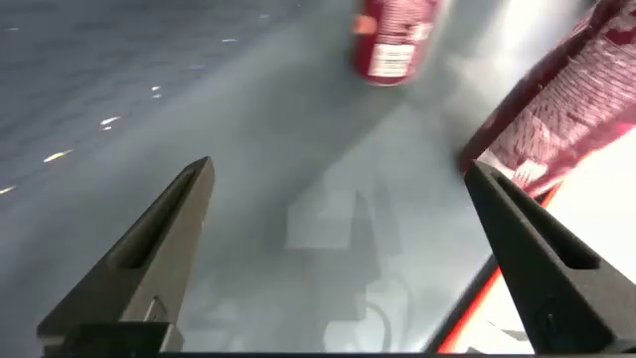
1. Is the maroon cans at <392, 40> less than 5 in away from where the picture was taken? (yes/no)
no
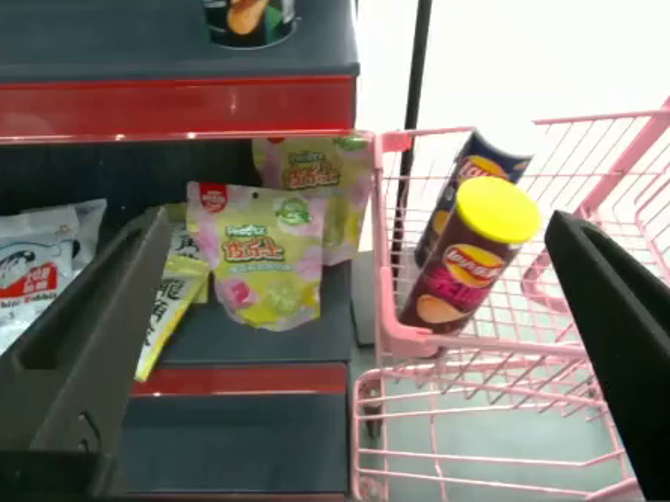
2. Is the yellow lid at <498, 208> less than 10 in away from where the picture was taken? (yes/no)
no
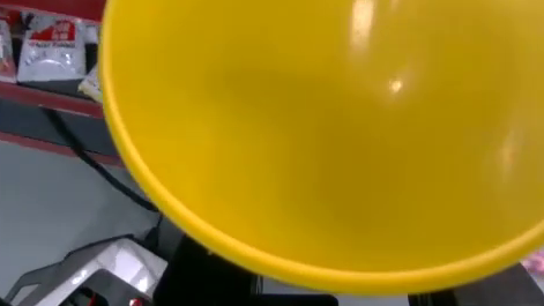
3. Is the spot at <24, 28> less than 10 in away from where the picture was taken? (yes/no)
no
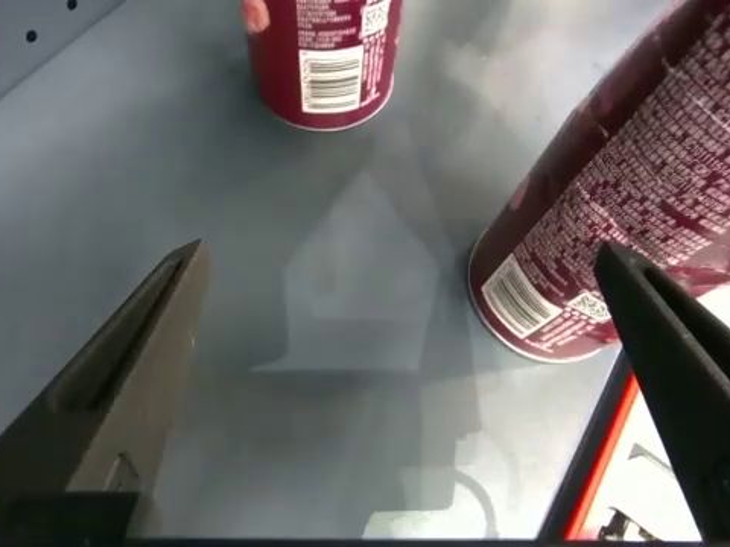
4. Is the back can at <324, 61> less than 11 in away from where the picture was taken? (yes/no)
yes
